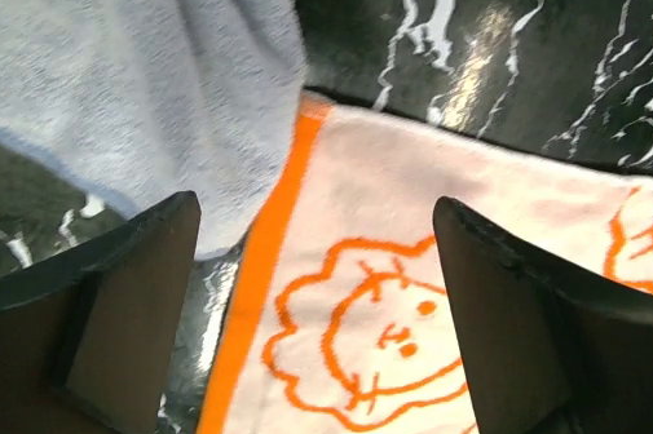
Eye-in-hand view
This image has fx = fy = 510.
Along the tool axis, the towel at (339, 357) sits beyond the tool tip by 0.3 inches.
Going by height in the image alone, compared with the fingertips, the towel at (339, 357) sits lower.
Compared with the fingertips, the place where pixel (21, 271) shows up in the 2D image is lower.
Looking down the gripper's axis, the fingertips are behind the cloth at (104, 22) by 2.0 inches.
